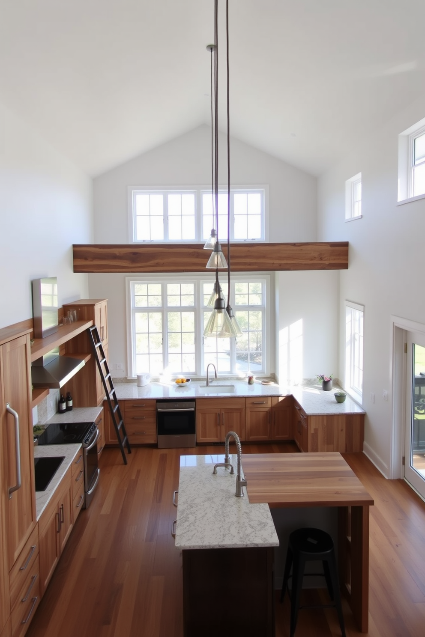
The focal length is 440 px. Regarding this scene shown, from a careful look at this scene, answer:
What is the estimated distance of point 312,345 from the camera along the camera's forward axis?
21.9 feet

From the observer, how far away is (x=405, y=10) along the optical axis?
10.1 feet

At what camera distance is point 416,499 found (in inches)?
181

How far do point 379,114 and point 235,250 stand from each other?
87.9 inches

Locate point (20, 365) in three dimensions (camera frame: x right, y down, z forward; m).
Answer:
(-1.18, 0.29, 2.68)

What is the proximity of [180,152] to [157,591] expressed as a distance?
237 inches

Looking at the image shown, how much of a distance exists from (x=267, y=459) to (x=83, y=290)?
4211 millimetres

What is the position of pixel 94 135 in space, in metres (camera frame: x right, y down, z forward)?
(-1.43, -2.22, 5.27)

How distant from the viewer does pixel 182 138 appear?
7.00 m

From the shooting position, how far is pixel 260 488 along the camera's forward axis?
3.12 m

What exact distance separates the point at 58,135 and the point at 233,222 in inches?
127

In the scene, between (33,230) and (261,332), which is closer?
(33,230)

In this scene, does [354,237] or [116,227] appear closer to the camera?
[354,237]

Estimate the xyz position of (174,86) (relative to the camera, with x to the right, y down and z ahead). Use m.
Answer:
(-0.44, -2.70, 5.06)

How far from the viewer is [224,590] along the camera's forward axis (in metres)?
2.80

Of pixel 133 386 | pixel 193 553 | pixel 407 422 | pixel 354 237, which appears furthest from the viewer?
pixel 133 386

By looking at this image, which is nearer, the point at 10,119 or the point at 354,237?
the point at 10,119

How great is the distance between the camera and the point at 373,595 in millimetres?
3311

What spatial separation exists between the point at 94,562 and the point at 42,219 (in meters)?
3.38

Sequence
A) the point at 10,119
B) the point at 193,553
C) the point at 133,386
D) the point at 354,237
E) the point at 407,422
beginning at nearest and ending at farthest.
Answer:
the point at 193,553 < the point at 10,119 < the point at 407,422 < the point at 354,237 < the point at 133,386

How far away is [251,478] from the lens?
10.7 ft

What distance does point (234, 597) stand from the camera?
2.81 m

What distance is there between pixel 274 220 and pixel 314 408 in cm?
317
